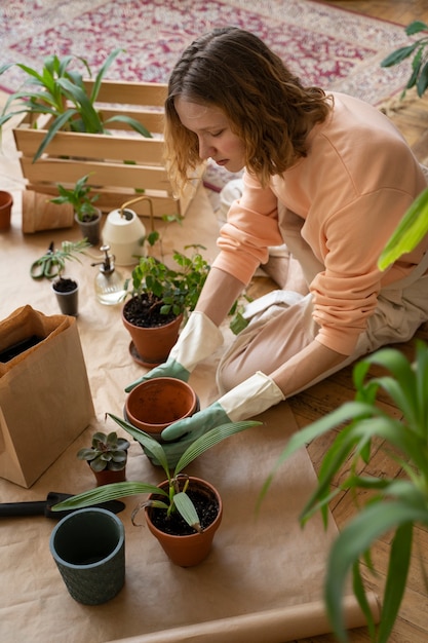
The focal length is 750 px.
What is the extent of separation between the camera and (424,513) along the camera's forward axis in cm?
65

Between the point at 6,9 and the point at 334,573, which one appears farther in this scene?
the point at 6,9

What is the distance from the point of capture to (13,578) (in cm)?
151

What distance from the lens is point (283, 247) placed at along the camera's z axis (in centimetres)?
220

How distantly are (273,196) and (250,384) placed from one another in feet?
1.59

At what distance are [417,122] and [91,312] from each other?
1485 millimetres

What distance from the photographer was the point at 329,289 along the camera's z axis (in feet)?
5.41

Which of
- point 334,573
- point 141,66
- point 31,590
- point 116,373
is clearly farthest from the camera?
point 141,66

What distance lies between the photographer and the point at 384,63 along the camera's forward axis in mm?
2682

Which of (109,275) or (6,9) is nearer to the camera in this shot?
(109,275)

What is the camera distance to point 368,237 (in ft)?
5.11

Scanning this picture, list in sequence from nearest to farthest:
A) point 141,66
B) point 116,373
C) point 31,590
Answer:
point 31,590, point 116,373, point 141,66

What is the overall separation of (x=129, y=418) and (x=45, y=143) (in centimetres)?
104

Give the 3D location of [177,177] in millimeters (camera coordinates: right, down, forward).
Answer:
(-87, -338, 1767)

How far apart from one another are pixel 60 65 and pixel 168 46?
3.55 feet

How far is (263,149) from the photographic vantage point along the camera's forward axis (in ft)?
5.15

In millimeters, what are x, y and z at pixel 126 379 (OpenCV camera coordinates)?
(-227, 151, 1963)

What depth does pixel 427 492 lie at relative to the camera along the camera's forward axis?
763mm

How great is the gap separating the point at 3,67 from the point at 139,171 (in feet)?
1.75

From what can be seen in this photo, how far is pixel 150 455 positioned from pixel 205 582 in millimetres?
299

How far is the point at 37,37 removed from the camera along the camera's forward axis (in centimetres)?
345

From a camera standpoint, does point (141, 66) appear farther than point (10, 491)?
Yes

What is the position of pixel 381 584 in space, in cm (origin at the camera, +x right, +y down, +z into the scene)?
(33, 52, 148)
